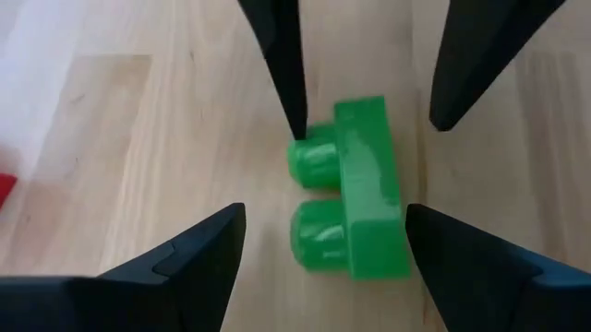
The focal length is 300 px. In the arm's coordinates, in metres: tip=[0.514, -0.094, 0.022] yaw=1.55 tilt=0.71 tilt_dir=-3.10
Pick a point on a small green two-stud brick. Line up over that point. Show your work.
Small green two-stud brick: pixel (366, 188)
Where the gripper would land: (325, 221)
Offset right in the image ≈ 0.013 m
Offset up in the image ≈ 0.007 m
Image right, in the arm's axes = (cos(yaw), sin(yaw)) = (cos(1.55), sin(1.55)) = (0.021, 1.000)
Image up, in the arm's axes = (-sin(yaw), cos(yaw)) = (-1.000, 0.021)
Move = offset right × image right + offset up × image up = 0.013 × (0.021, 1.000) + 0.007 × (-1.000, 0.021) = (-0.007, 0.013) m
Goal = tip + move = (0.514, -0.094) + (-0.007, 0.013) = (0.507, -0.081) m
Length of the move = √((-0.007)² + 0.013²) = 0.015 m
Lined up already (within 0.02 m)? 0.015 < 0.02, so yes
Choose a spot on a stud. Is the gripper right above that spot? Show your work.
Stud: pixel (309, 161)
Where the gripper would land: (325, 221)
Offset right in the image ≈ -0.005 m
Offset up in the image ≈ 0.022 m
Image right, in the arm's axes = (cos(yaw), sin(yaw)) = (cos(1.55), sin(1.55)) = (0.021, 1.000)
Image up, in the arm's axes = (-sin(yaw), cos(yaw)) = (-1.000, 0.021)
Move = offset right × image right + offset up × image up = -0.005 × (0.021, 1.000) + 0.022 × (-1.000, 0.021) = (-0.022, -0.005) m
Goal = tip + move = (0.514, -0.094) + (-0.022, -0.005) = (0.492, -0.099) m
Length of the move = √((-0.022)² + (-0.005)²) = 0.023 m
Lined up (within 0.02 m)? 0.023 ≥ 0.02, so no
